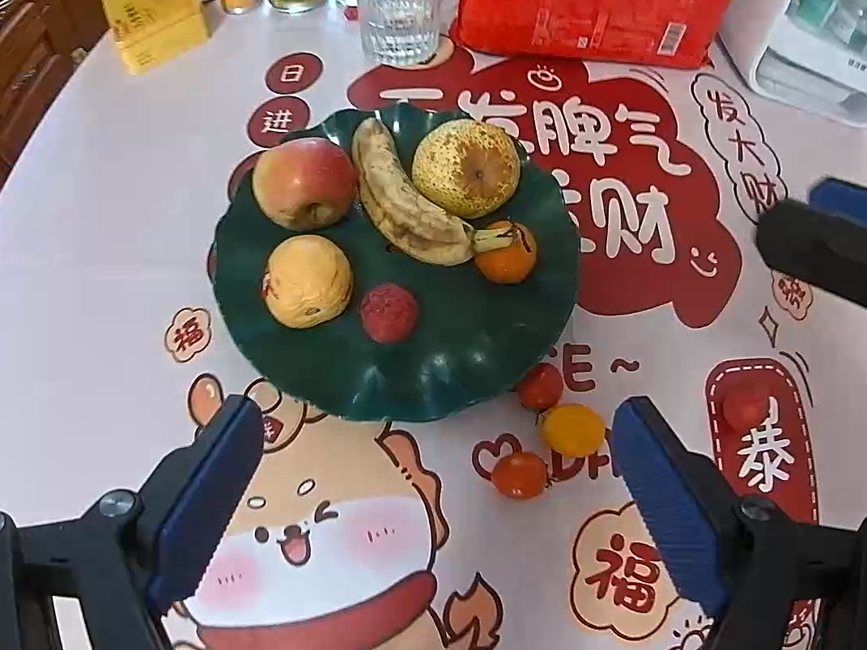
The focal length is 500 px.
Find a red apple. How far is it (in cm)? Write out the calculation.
Pixel: (306, 180)
Edges: (257, 200), (353, 168)
Span in the image = sqrt((353 - 257)^2 + (200 - 168)^2) = 101 px
True span ≈ 6.5 cm
Distance = focal length * true span / span in the image = 500 * 6.5 / 101 = 32.2 cm
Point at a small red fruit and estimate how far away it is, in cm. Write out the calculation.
Pixel: (540, 388)
Edges: (523, 406), (559, 370)
Span in the image = sqrt((559 - 523)^2 + (406 - 370)^2) = 51 px
True span ≈ 2.9 cm
Distance = focal length * true span / span in the image = 500 * 2.9 / 51 = 28.4 cm
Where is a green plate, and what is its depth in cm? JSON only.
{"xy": [482, 333], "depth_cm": 30.6}
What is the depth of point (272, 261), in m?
0.277
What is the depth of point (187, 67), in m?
0.442
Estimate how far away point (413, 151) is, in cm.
36.5
